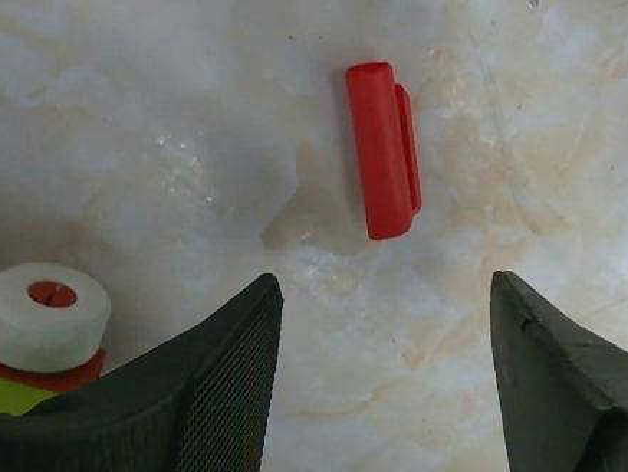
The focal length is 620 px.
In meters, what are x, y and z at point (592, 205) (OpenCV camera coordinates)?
(0.076, -0.008, 0.160)

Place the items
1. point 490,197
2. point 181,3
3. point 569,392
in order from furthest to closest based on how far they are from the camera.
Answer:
point 490,197 > point 181,3 > point 569,392

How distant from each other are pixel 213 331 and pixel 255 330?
1.2 cm

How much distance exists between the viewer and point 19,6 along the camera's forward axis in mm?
139

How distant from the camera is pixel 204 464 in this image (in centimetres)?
8.8

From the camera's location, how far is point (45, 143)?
15.3cm

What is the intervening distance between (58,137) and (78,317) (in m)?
0.042

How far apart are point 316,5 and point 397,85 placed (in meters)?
0.026

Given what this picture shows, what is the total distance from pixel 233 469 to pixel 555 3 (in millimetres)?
120

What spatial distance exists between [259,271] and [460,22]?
8.1 centimetres

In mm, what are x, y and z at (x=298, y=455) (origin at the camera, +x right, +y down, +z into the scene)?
(-4, 68, 198)

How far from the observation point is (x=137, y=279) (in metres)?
0.170

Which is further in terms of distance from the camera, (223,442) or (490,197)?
(490,197)

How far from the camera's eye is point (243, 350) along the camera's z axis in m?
0.108

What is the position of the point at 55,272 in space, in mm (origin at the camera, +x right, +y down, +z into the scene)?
(-63, 9, 161)

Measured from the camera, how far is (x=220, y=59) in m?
0.144

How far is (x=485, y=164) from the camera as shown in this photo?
155mm

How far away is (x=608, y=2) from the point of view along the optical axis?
13.7 cm

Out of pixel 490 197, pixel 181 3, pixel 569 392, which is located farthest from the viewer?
pixel 490 197

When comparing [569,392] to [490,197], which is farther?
[490,197]

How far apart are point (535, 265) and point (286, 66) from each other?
8.6 centimetres

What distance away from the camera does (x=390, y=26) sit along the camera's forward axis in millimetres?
140
